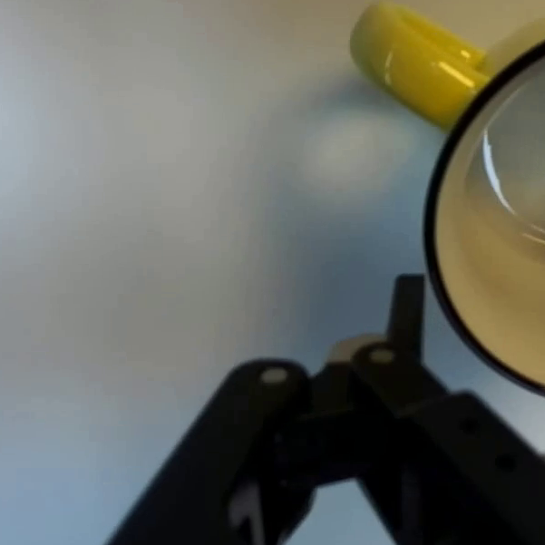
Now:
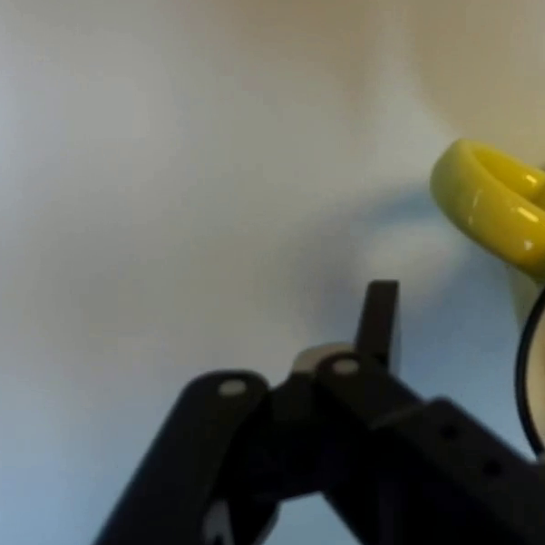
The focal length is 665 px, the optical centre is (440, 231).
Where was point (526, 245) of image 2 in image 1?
[443, 98]
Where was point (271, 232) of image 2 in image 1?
[217, 128]
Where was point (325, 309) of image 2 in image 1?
[278, 208]
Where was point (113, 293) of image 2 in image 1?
[68, 198]
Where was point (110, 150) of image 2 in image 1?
[49, 47]
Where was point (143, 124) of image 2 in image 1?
[79, 18]
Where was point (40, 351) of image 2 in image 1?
[3, 260]
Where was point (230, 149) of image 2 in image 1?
[168, 40]
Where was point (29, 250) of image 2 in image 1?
out of view
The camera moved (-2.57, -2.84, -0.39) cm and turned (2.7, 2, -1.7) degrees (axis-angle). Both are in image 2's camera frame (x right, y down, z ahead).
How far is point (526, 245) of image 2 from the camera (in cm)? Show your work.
In image 1: (443, 98)
Lens distortion: small
With the camera's turn undone = (443, 98) rotated by (-2.7, -2, 1.7) degrees = (423, 130)
Parallax in y = 130 - 245 = -115 px
Pixels from centre = 130 - 231 = -101 px
Depth = (focal length * move down - pixels from centre * move ahead) / parallax = (665 * (-2.84) - (-101) * (-0.39)) / (-115) = (-1888.6 - 39.39) / (-115) = -1927.99 / (-115) = 16.8 cm
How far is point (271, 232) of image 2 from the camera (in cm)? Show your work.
In image 1: (217, 128)
Lens distortion: small
With the camera's turn undone = (217, 128) rotated by (-2.7, -2, 1.7) degrees = (195, 152)
Parallax in y = 152 - 232 = -80 px
Pixels from centre = 152 - 231 = -79 px
Depth = (focal length * move down - pixels from centre * move ahead) / parallax = (665 * (-2.84) - (-79) * (-0.39)) / (-80) = (-1888.6 - 30.81) / (-80) = -1919.41 / (-80) = 24.0 cm
